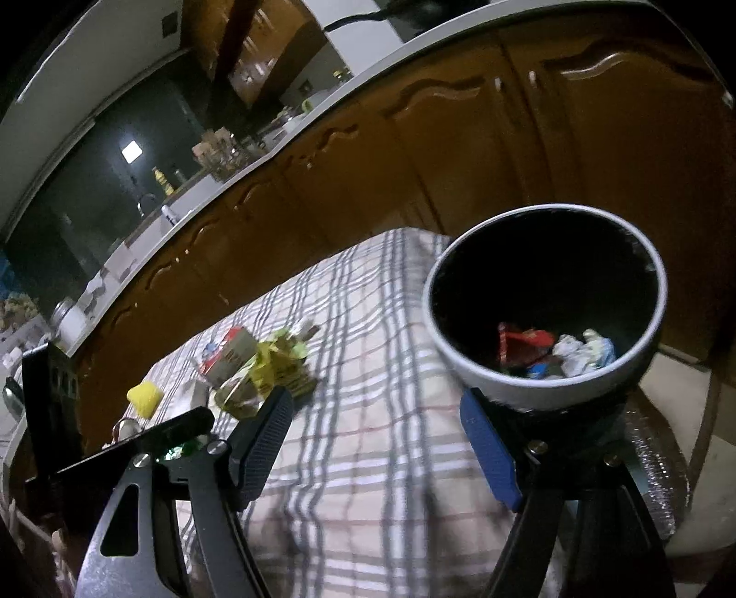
From the surface at (x=330, y=368) to the surface at (x=271, y=419) it is 0.171m.
The estimated distance from the surface at (x=457, y=245) to the surface at (x=416, y=558) is 0.254m.
The surface at (x=162, y=347) and the surface at (x=158, y=250) are 0.531m apart.
